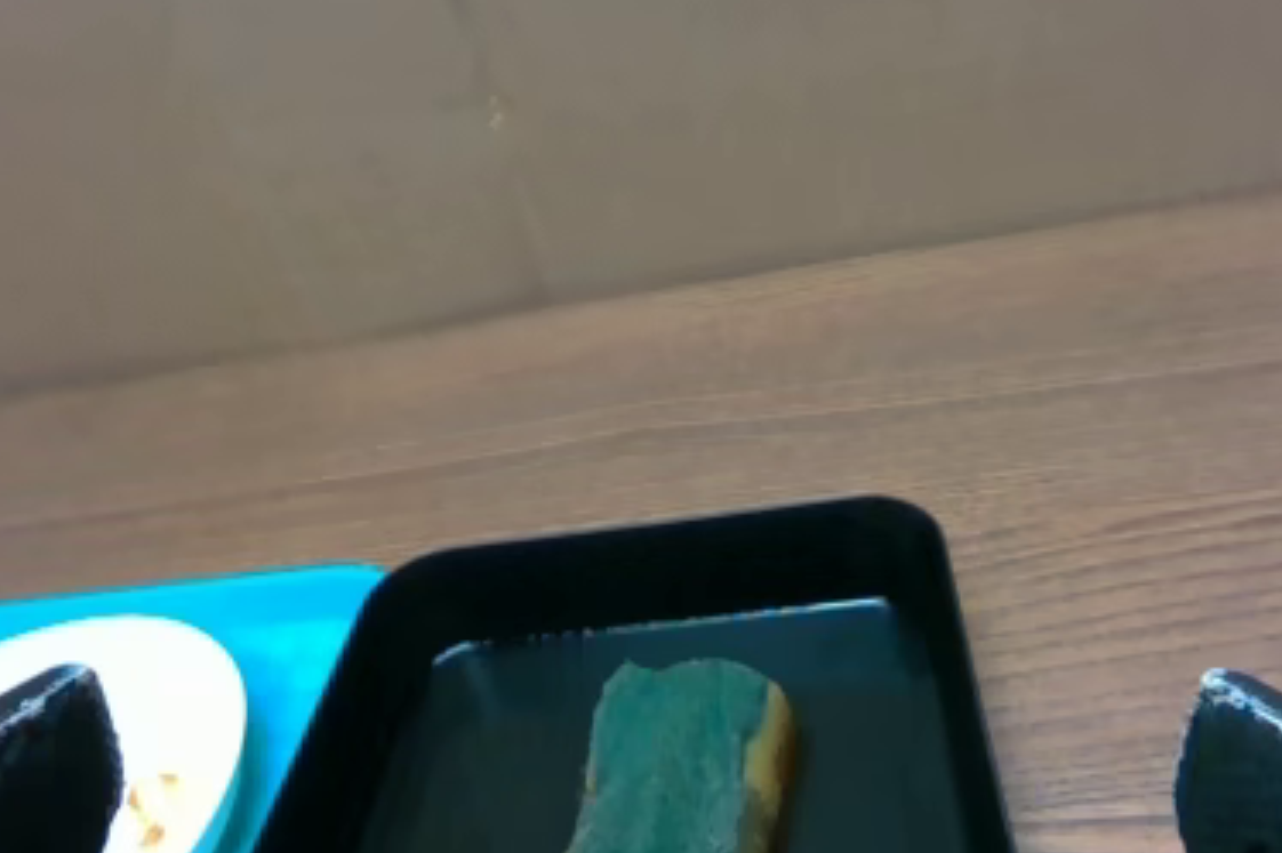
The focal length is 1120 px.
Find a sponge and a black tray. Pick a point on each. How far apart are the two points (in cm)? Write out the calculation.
Sponge: at (694, 731), depth ≈ 29.8 cm
Black tray: at (419, 823), depth ≈ 32.1 cm
Gap across the image ≈ 8.6 cm
Depth gap = 32.1 - 29.8 = 2.3 cm
Distance = √(gap across the image² + depth gap²) = √(8.6² + 2.3²) = 8.9 cm
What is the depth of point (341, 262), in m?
0.655
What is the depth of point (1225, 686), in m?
0.089
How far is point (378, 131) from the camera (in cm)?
61.3
